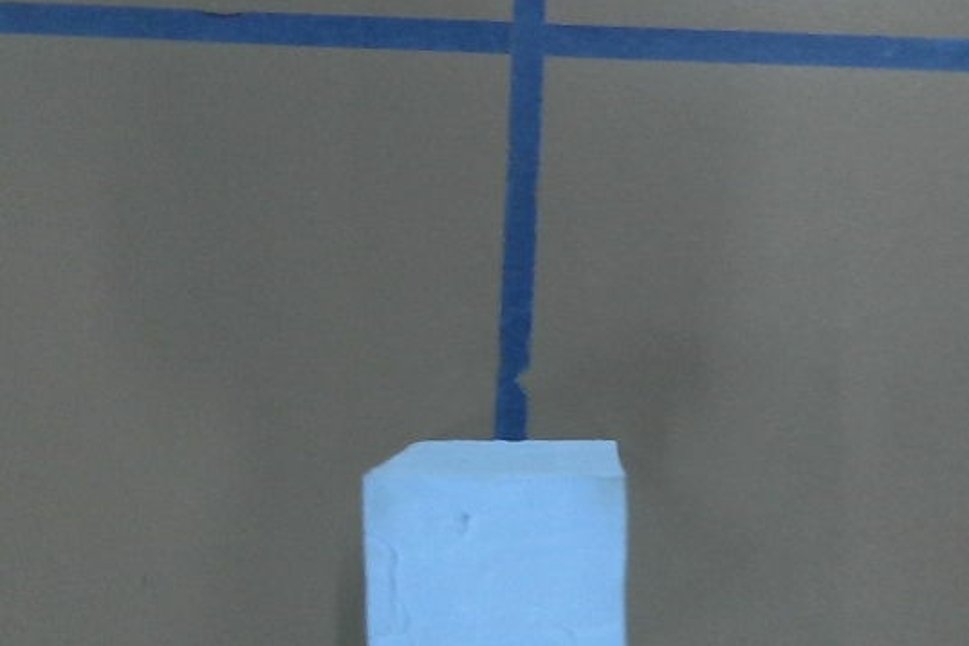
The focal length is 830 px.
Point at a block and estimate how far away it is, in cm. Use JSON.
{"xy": [497, 589], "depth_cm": 17.9}
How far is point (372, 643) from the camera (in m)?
0.180
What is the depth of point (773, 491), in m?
0.241
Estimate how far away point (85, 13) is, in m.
0.250
